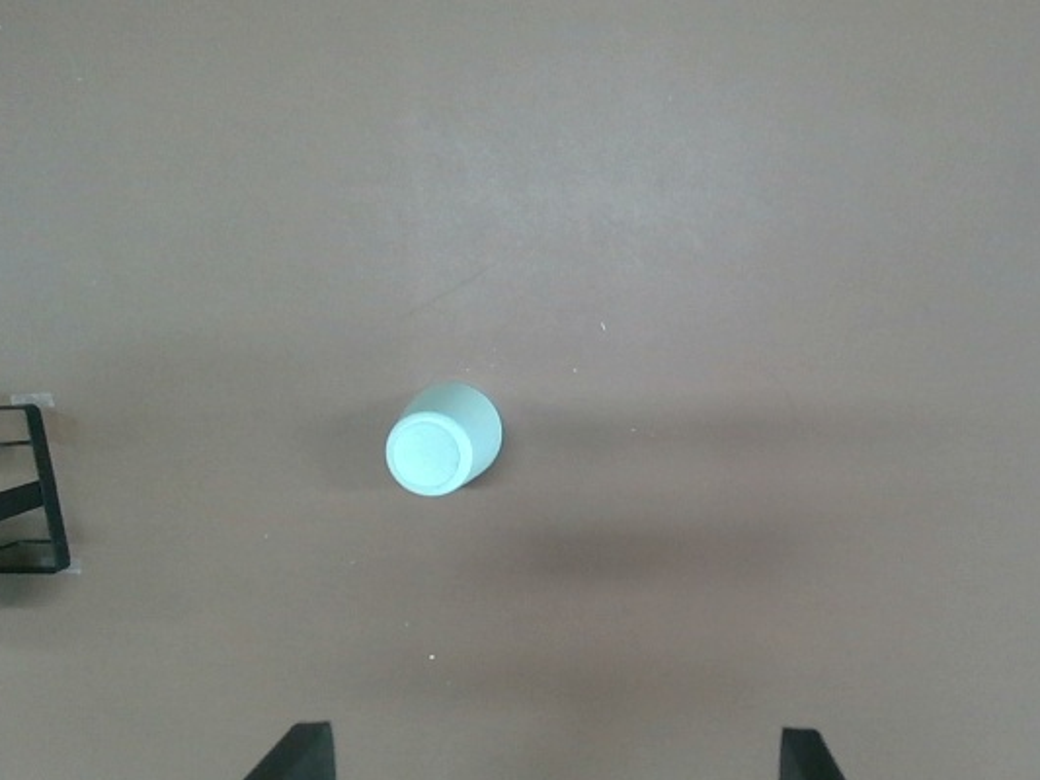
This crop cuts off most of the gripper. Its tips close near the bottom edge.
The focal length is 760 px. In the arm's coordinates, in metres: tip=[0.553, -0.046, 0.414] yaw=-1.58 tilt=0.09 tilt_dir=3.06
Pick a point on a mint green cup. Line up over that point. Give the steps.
Mint green cup: pixel (445, 439)
Where the gripper would land: (598, 439)
Error right in the image ≈ -0.096 m
Error up in the image ≈ 0.016 m
Image right, in the arm's axes = (cos(yaw), sin(yaw)) = (cos(-1.58), sin(-1.58)) = (-0.009, -1.000)
Image up, in the arm's axes = (-sin(yaw), cos(yaw)) = (1.000, -0.009)
Move = error right × image right + error up × image up = -0.096 × (-0.009, -1.000) + 0.016 × (1.000, -0.009) = (0.017, 0.096) m
New position = tip + move = (0.553, -0.046) + (0.017, 0.096) = (0.570, 0.050) m
Distance to move = √(0.017² + 0.096²) = 0.097 m
Lined up already (within 0.02 m)? 0.097 ≥ 0.02, so no
